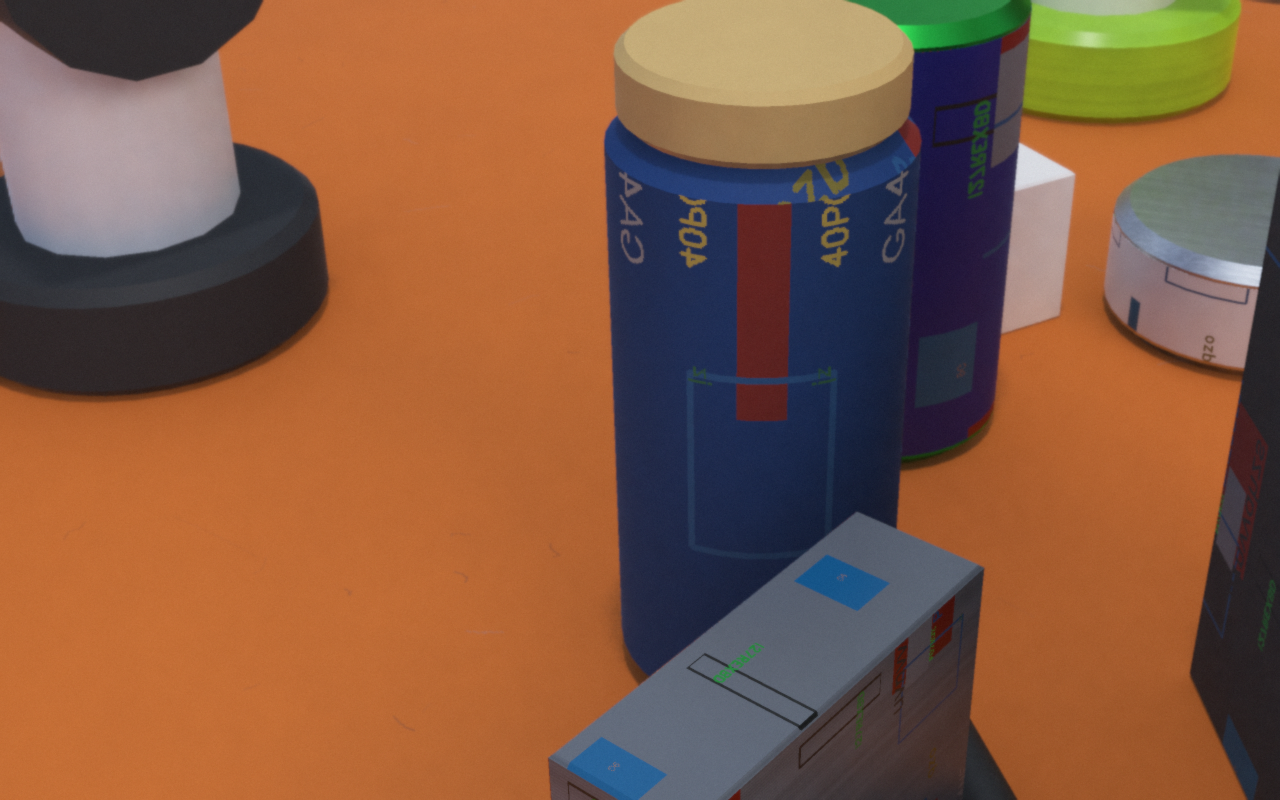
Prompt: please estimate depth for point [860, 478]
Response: 0.365 m or so.

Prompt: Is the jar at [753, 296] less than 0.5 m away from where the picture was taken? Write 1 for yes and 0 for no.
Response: 1

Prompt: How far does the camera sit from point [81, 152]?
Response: I'd estimate 0.500 m.

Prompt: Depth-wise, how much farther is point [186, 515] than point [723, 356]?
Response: Roughly 0.124 m farther from the camera.

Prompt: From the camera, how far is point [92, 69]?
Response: About 0.470 m from the camera.

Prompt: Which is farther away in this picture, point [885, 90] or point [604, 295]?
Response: Point [604, 295].

